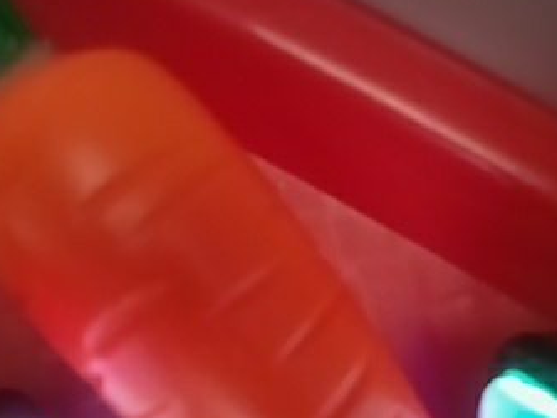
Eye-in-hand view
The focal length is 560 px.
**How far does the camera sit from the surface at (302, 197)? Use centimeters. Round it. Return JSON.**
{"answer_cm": 8}

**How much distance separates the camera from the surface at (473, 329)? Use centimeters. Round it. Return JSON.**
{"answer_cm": 8}

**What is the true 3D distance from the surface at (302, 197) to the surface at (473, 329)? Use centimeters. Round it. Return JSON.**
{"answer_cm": 3}

